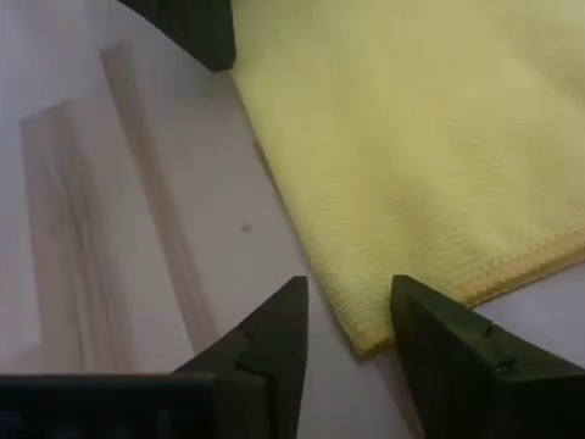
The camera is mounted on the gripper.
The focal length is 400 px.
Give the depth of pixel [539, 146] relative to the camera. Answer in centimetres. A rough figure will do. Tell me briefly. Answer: The depth is 12cm.
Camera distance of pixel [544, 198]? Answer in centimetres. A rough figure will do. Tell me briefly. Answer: Depth: 12cm.
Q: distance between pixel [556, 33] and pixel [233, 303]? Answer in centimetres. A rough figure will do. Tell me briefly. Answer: It's about 15cm.
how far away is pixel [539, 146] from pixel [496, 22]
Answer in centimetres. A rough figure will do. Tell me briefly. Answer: ~6cm
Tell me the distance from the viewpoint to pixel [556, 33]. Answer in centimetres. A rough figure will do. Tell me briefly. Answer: Pixel [556, 33] sits about 14cm away.
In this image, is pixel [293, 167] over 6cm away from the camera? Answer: Yes
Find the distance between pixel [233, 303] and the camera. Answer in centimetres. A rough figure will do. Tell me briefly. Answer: Somewhere near 12cm.
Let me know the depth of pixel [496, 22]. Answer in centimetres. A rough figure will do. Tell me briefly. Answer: About 15cm from the camera.
